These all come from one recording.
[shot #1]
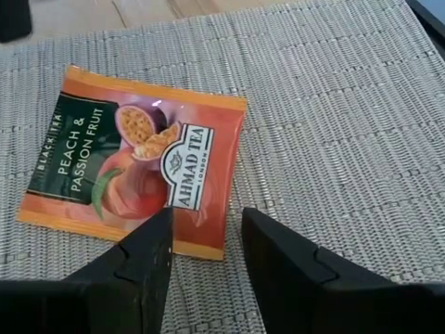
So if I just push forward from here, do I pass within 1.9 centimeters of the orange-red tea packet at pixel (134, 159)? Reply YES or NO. NO.
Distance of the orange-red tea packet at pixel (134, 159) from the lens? Roughly 11 centimeters.
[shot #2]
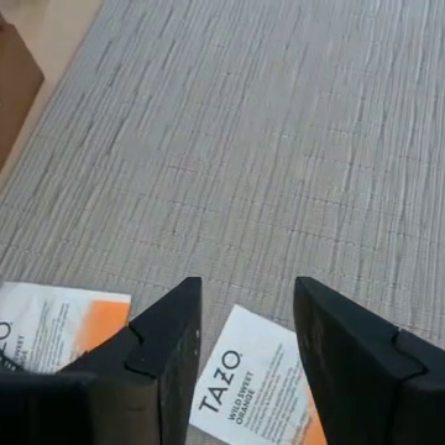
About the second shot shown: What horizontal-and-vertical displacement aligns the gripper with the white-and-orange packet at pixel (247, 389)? 1 centimeter to the right and 10 centimeters down.
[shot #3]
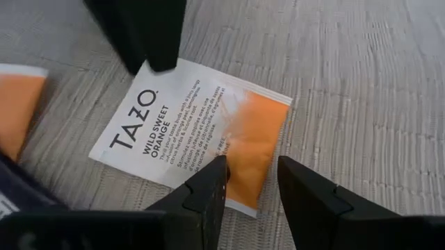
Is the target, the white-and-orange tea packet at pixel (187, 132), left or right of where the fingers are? Left.
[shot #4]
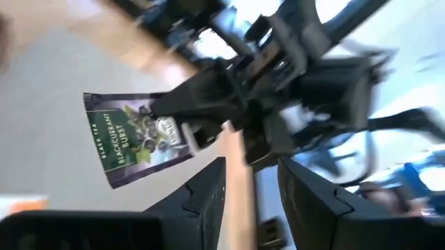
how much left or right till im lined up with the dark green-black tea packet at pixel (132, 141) 8 centimeters to the left.
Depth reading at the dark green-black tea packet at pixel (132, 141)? Roughly 16 centimeters.
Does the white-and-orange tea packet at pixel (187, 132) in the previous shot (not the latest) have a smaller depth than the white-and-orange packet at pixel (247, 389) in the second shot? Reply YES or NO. YES.
